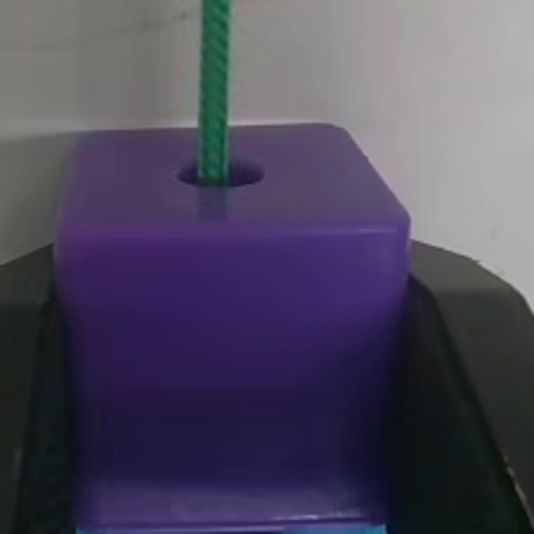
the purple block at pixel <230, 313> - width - 2.7 cm.
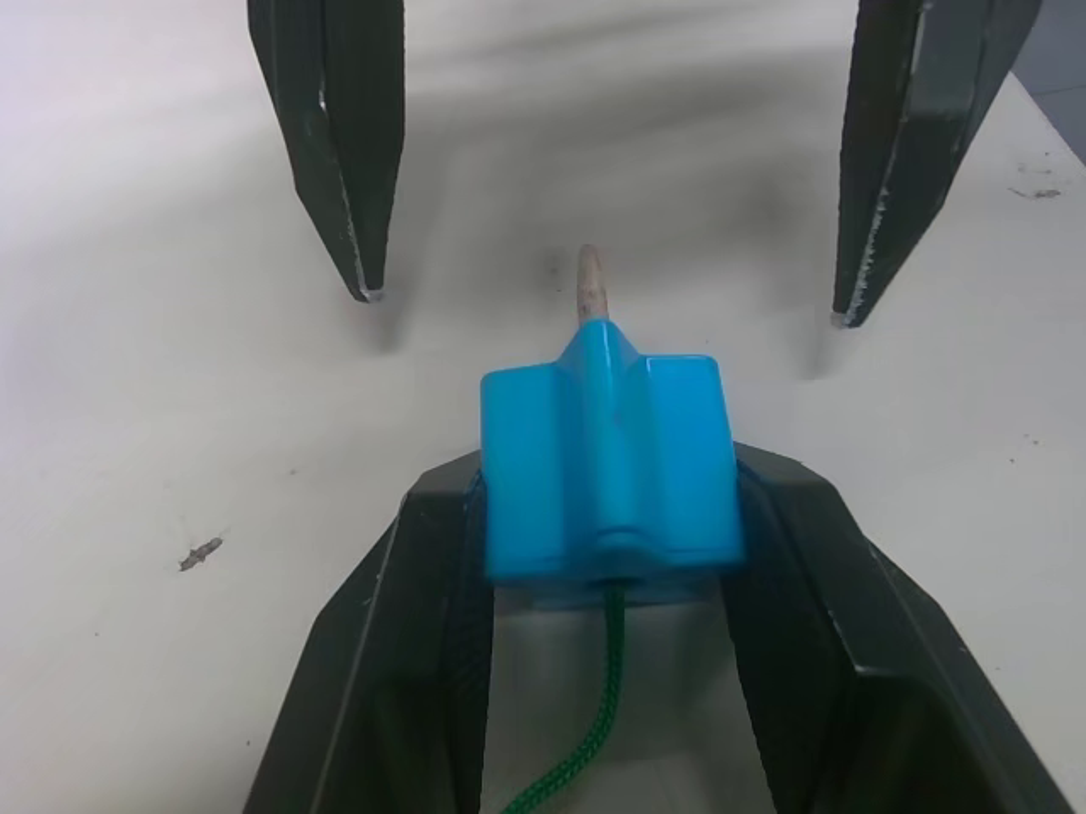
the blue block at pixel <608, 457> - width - 3.0 cm.
